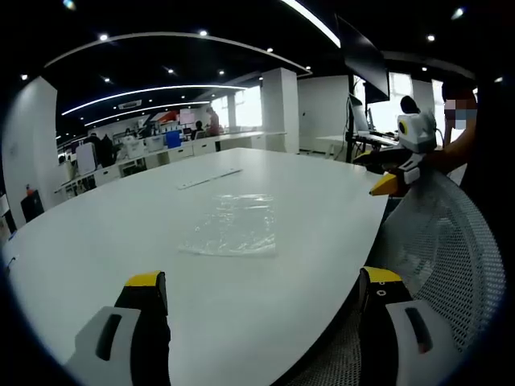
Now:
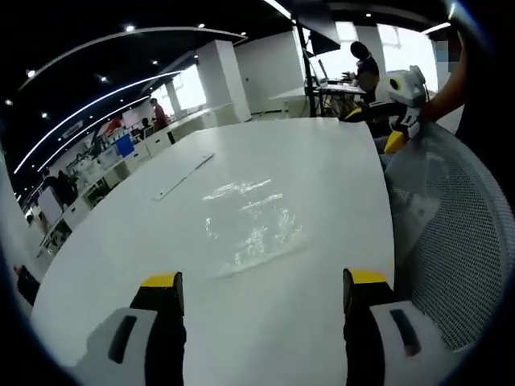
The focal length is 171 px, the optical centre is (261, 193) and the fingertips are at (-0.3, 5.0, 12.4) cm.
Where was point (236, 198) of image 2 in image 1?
[241, 206]
